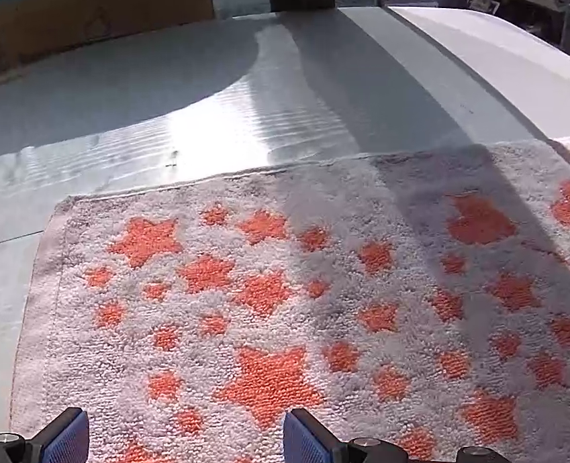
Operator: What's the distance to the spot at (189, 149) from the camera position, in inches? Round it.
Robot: 12 in
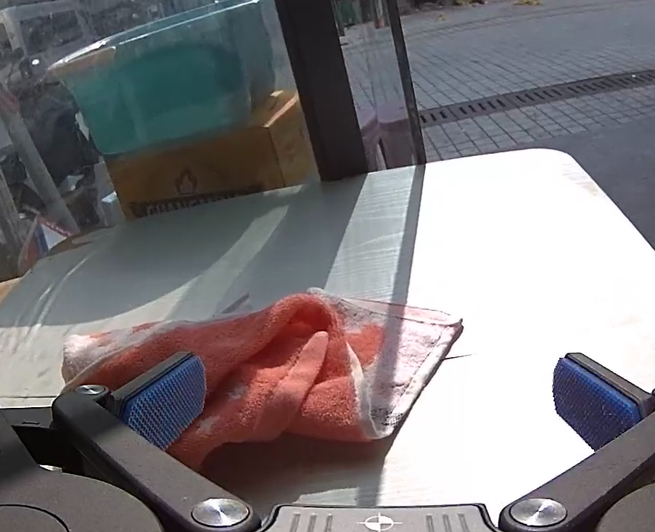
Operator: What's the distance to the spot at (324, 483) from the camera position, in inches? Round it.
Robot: 10 in
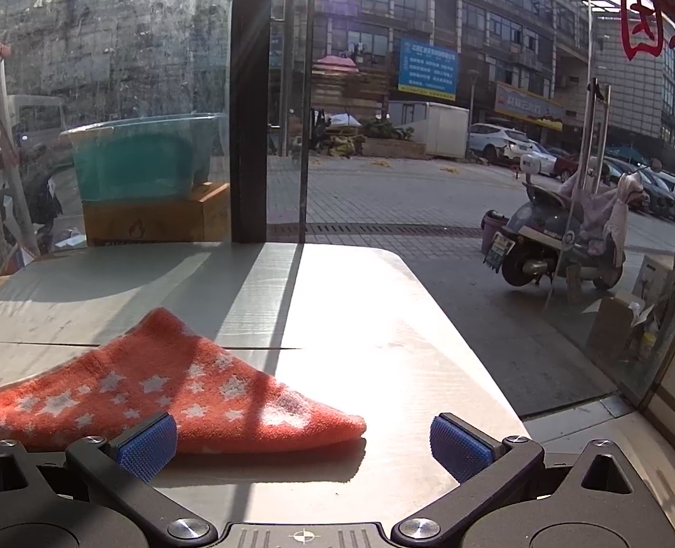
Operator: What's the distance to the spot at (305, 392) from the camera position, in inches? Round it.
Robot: 13 in
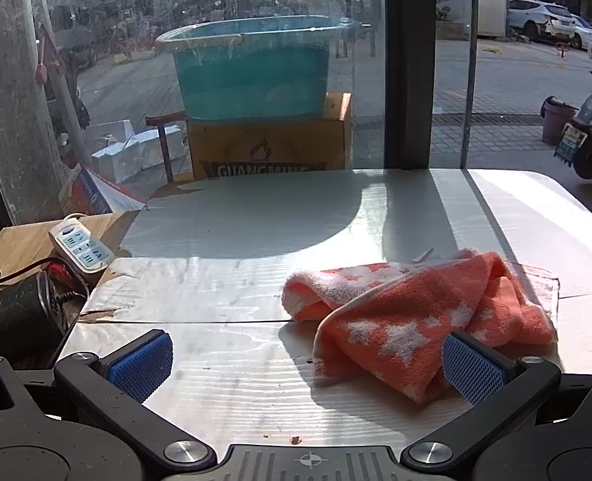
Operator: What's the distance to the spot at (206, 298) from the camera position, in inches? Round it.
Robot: 16 in
